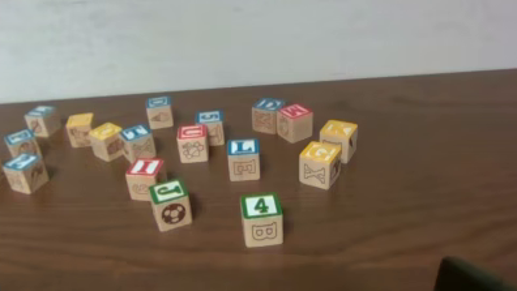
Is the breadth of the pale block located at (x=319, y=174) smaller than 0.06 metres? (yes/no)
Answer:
yes
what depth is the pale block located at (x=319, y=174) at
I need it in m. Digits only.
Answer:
0.388
